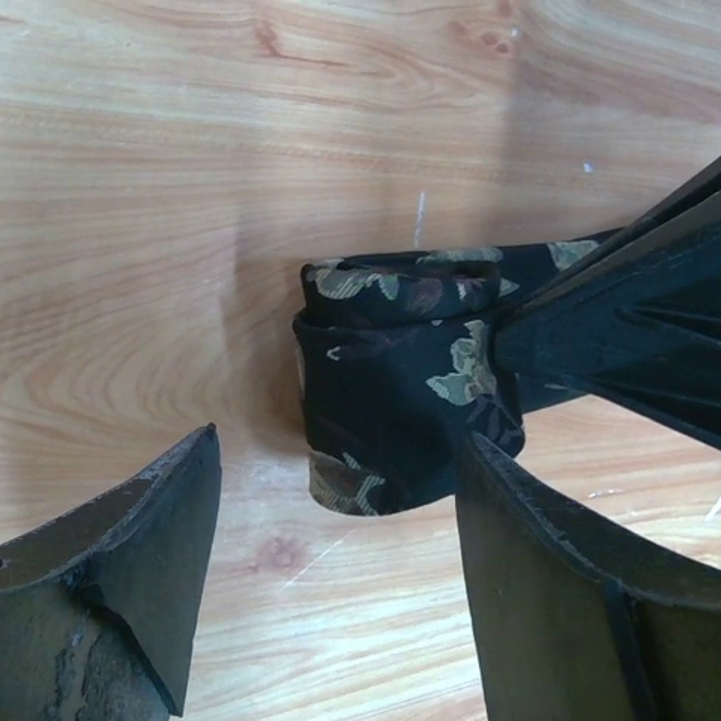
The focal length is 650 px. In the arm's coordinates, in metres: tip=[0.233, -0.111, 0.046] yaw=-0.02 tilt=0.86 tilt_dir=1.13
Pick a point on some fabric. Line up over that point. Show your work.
Fabric: at (404, 383)
Spot straight below the gripper: (332, 439)
Error right in the image ≈ 0.014 m
Error up in the image ≈ 0.013 m
Image right, in the arm's axes = (cos(yaw), sin(yaw)) = (cos(-0.02), sin(-0.02)) = (1.000, -0.020)
Image up, in the arm's axes = (-sin(yaw), cos(yaw)) = (0.020, 1.000)
Move = error right × image right + error up × image up = 0.014 × (1.000, -0.020) + 0.013 × (0.020, 1.000) = (0.014, 0.013) m
Goal = tip + move = (0.233, -0.111) + (0.014, 0.013) = (0.247, -0.098) m
Length of the move = √(0.014² + 0.013²) = 0.019 m
Lined up before the move (within 0.02 m)? 0.019 < 0.02, so yes
